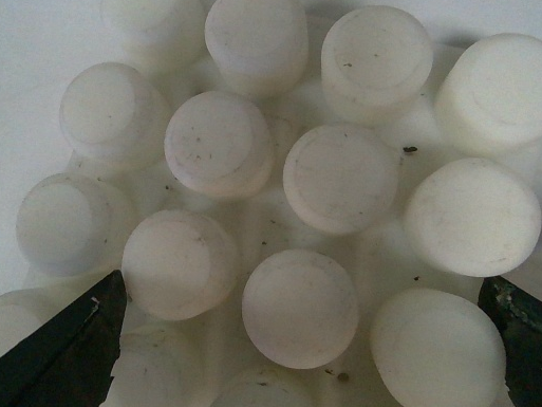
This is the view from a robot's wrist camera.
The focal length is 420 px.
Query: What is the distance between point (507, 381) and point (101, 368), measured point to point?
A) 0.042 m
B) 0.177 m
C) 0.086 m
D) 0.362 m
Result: C)
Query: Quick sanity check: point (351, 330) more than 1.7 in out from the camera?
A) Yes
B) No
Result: A)
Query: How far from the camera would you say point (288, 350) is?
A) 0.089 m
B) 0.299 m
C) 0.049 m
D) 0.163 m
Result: A)
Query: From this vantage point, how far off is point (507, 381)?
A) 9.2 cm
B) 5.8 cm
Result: A)
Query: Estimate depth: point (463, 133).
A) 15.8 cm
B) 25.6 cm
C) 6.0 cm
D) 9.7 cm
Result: D)
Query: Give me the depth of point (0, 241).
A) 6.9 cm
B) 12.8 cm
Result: B)
